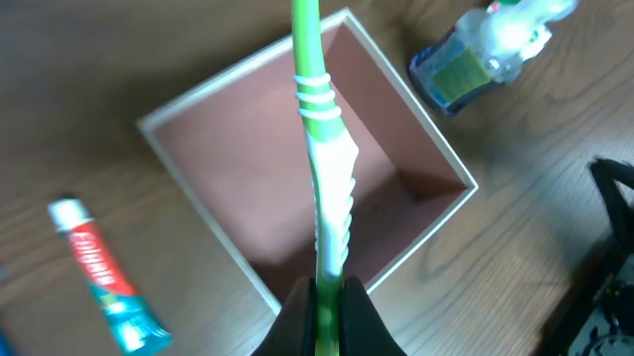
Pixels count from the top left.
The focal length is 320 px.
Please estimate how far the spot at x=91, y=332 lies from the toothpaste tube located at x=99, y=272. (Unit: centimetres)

5.3 centimetres.

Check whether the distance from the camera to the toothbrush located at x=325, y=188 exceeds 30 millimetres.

Yep.

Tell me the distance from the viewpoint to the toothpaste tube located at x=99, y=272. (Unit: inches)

9.9 inches.

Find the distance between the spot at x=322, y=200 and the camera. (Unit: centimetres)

8.0 centimetres.

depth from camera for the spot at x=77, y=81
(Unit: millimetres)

290 millimetres.

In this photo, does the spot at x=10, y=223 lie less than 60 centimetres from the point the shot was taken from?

Yep.

